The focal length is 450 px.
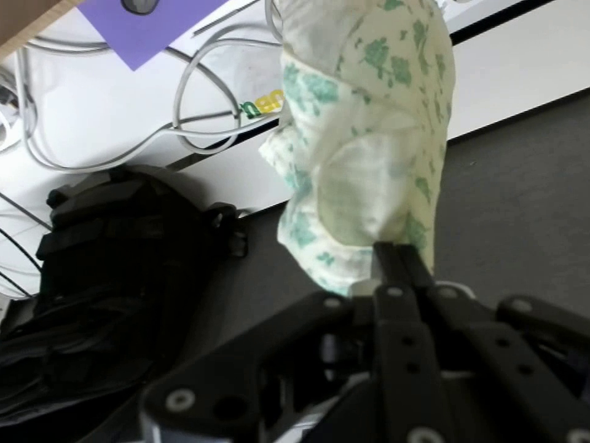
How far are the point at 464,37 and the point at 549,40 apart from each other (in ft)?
0.384

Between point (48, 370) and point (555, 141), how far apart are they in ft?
2.628

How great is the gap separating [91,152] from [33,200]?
7.91 inches

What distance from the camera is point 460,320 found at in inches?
4.35

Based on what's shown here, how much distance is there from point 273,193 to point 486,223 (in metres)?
0.389

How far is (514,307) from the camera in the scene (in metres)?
0.117

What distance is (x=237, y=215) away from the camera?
35.67 inches

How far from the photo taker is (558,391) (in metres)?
0.079

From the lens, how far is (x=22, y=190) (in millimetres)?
882

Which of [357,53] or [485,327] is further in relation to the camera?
[357,53]

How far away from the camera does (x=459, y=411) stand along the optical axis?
85mm

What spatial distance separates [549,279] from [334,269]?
0.484 metres

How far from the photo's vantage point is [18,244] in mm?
1010

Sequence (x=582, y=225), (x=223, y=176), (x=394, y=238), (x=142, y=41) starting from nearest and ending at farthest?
(x=394, y=238) → (x=582, y=225) → (x=142, y=41) → (x=223, y=176)

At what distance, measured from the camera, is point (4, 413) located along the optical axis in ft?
2.110

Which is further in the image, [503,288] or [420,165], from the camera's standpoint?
[503,288]

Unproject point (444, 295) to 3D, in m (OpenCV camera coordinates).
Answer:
(0.042, 0.021, 0.125)

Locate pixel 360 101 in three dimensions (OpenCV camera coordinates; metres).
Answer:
(0.026, -0.047, 0.176)

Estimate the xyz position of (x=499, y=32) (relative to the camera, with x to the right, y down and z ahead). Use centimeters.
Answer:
(27.7, -25.5, 59.9)

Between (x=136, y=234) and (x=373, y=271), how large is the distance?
701 millimetres

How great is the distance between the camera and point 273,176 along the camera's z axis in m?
0.824

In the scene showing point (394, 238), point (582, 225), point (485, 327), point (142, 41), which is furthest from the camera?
point (142, 41)

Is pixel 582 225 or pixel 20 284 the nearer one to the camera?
pixel 582 225
